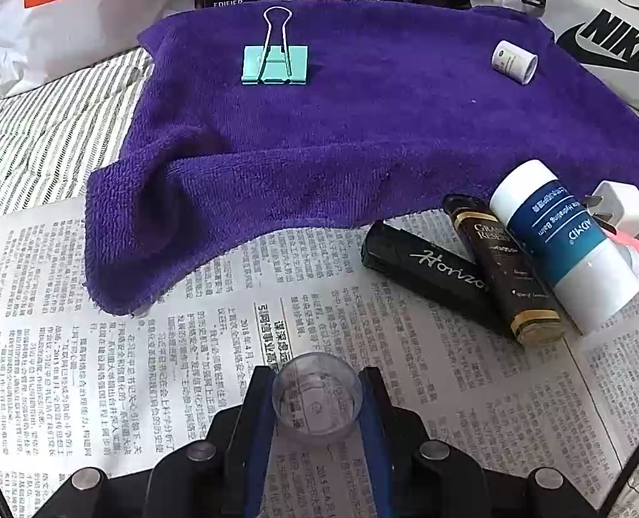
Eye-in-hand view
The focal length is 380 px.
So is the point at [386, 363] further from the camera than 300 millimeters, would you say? no
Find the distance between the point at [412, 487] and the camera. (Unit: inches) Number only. 2.6
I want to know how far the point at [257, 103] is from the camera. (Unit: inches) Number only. 8.4
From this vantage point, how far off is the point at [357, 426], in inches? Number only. 4.6
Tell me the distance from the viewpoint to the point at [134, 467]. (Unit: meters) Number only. 0.103
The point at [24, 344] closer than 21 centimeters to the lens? yes
